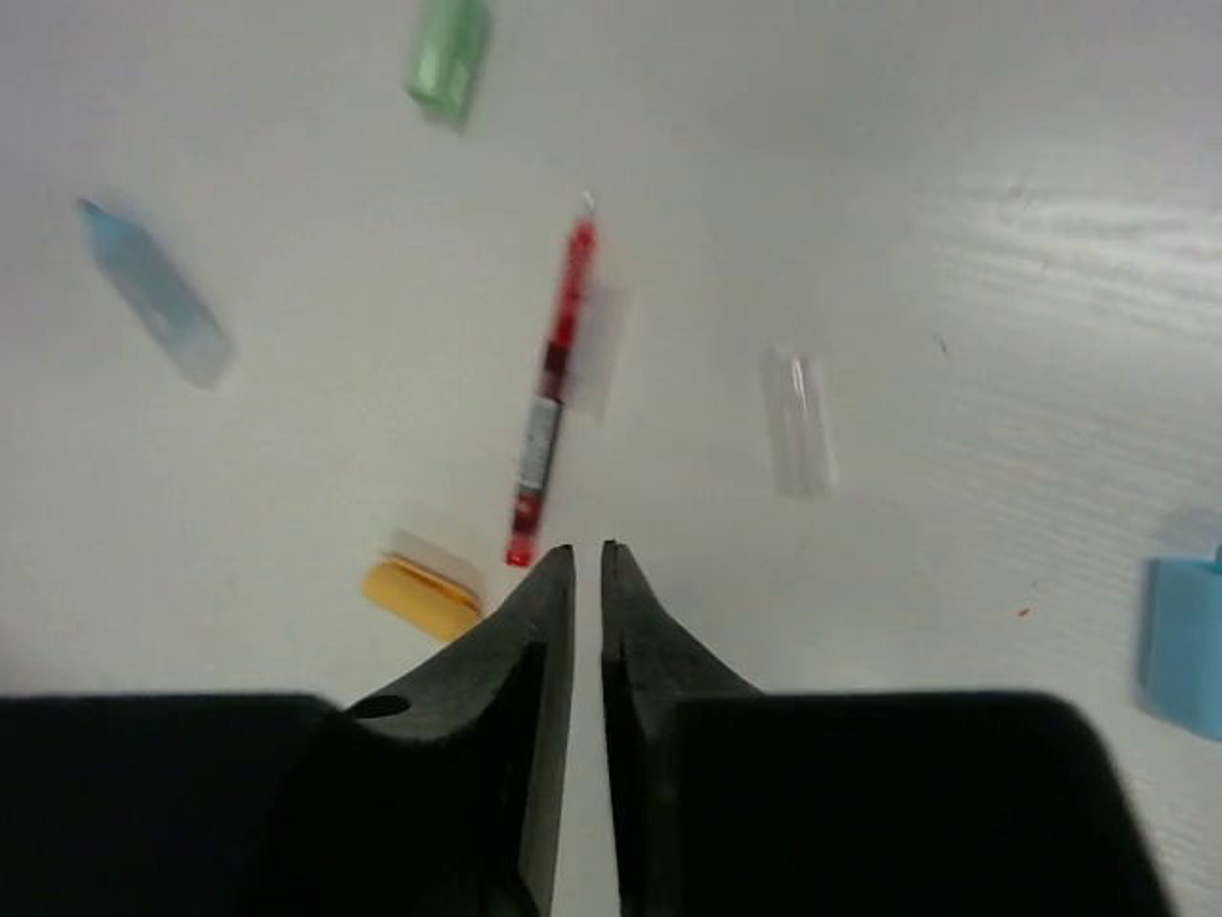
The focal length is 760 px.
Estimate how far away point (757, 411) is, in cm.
22.6
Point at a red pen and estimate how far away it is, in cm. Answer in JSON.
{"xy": [583, 239], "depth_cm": 24.2}
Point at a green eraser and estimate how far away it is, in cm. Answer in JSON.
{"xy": [451, 33], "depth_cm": 23.6}
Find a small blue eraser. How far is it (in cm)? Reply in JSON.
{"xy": [1186, 616], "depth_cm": 17.8}
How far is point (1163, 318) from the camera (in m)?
0.184
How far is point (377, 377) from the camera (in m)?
0.280
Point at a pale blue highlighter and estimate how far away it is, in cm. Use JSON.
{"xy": [180, 323], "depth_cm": 30.4}
